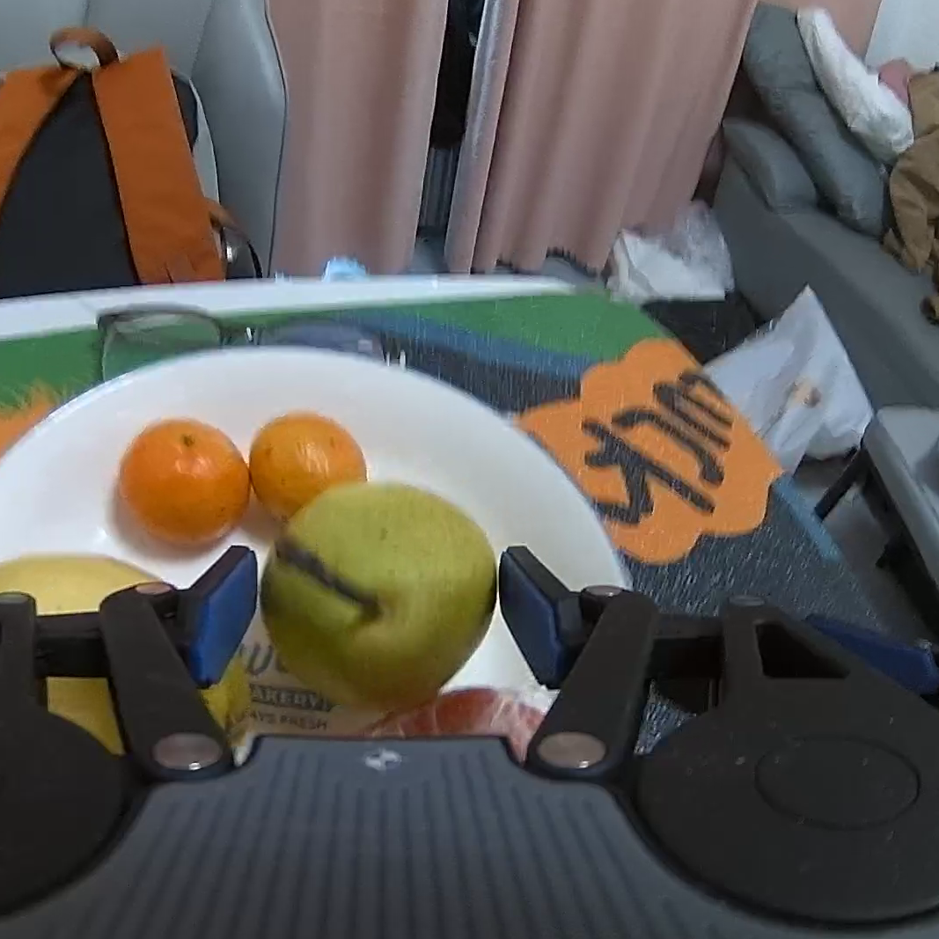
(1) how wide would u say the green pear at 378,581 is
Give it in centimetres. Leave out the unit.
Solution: 4.7
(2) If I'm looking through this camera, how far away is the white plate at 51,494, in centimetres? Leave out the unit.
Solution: 19.2
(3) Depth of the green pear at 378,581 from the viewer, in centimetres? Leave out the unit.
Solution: 12.2
